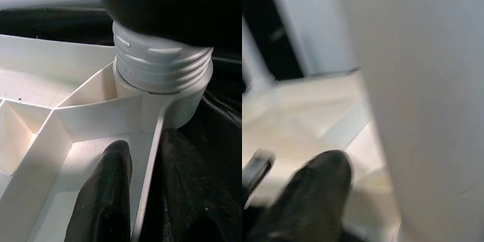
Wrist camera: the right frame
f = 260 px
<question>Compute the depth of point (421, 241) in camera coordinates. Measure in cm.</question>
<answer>8.1 centimeters.</answer>
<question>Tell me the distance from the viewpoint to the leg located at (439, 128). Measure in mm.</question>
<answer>63 millimeters.</answer>
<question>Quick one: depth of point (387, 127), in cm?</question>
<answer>6.9 centimeters.</answer>
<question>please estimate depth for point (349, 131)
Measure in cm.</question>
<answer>41.1 centimeters.</answer>
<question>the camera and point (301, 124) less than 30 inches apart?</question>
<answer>Yes.</answer>
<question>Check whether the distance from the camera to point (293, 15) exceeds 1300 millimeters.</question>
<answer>No.</answer>
